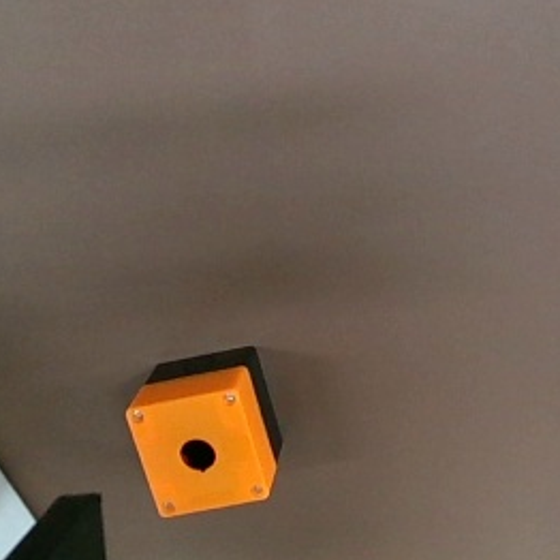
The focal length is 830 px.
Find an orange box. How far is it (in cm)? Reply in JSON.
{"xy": [199, 420], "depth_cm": 50.5}
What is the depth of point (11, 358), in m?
0.563
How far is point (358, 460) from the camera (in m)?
0.582
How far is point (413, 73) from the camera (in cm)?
51.0
